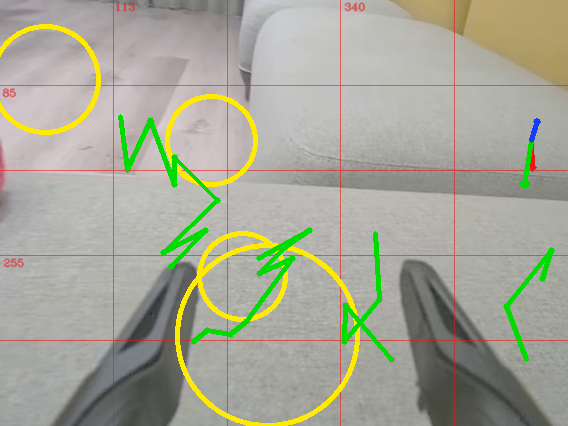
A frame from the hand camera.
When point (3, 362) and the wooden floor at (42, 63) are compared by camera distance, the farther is the wooden floor at (42, 63).
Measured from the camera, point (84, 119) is 1.51 metres away.
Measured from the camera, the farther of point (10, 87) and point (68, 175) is point (10, 87).
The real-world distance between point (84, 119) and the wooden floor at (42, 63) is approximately 0.65 metres.
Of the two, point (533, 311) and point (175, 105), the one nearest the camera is point (533, 311).
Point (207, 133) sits 1.51 metres from the camera.
